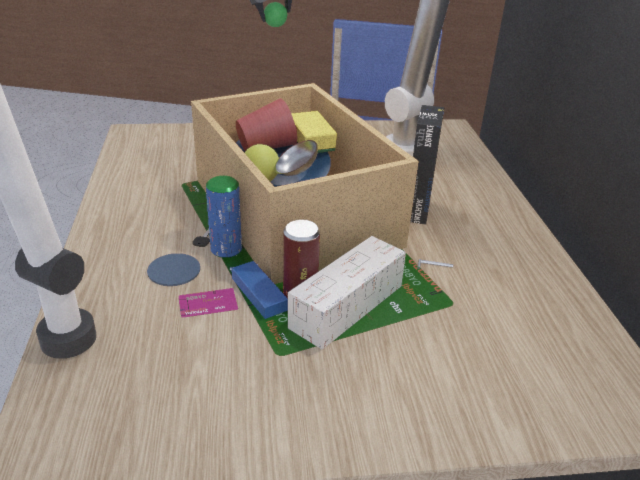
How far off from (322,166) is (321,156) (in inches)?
1.17

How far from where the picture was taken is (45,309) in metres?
0.833

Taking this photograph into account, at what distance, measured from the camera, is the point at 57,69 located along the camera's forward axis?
391.5 cm

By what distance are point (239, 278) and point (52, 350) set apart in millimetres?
287

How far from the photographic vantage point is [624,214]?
103.0 centimetres

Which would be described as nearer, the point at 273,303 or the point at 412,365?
the point at 412,365

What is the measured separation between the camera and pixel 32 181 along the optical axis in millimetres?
726

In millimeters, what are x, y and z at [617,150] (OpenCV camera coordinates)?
(491, -148, 1042)

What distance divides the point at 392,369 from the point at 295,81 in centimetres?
301.8

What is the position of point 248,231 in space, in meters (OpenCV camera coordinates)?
(-0.119, -0.014, 1.054)

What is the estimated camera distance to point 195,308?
0.957 metres

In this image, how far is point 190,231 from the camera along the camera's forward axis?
1133 millimetres

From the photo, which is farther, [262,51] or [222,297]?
[262,51]

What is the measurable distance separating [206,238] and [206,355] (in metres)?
0.288

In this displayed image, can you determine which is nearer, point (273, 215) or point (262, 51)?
point (273, 215)

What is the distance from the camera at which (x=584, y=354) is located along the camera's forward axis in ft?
2.969

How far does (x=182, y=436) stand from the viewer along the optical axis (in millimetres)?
762
